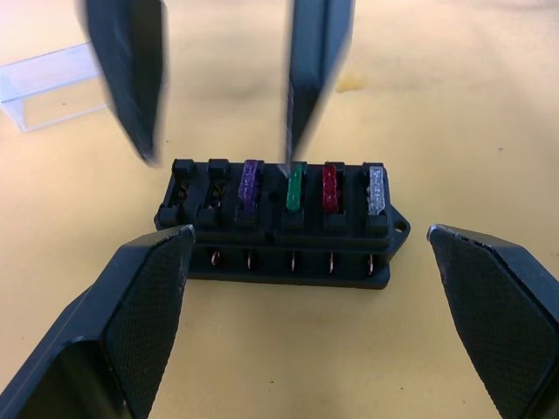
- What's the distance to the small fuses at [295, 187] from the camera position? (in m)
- The depth is 0.126 metres.
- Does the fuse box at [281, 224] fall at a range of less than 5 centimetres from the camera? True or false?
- False
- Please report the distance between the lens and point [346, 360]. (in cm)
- Roughly 12.2 centimetres from the viewpoint.
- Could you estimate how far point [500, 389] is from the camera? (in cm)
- Somewhere near 6.9 centimetres.
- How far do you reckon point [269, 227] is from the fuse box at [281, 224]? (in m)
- Around 0.005 metres.
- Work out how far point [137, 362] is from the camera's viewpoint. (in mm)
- Approximately 65 millimetres.
